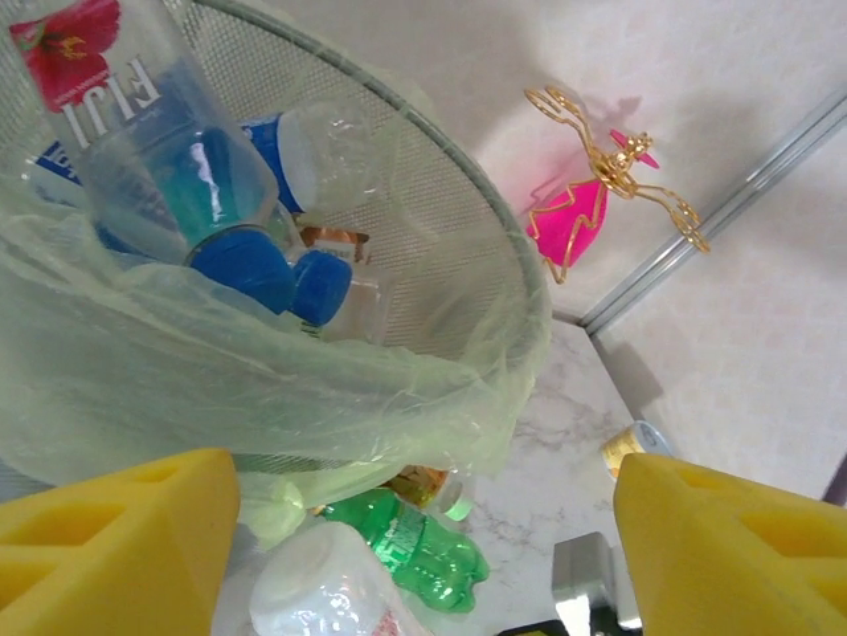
Of the blue cap near column 242, row 259 and the green bottle near column 433, row 562, the object located farther from the end-effector's fingertips is the green bottle.
The depth of the green bottle near column 433, row 562 relative to the flower-labelled bottle near column 180, row 188, from the camera's perspective: farther.
From the camera's view, relative to the green bottle near column 433, row 562, the flower-labelled bottle near column 180, row 188 is on the left.
Along the image's vertical axis, the flower-labelled bottle near column 180, row 188 is displaced from the green bottle near column 433, row 562 in this direction: up.
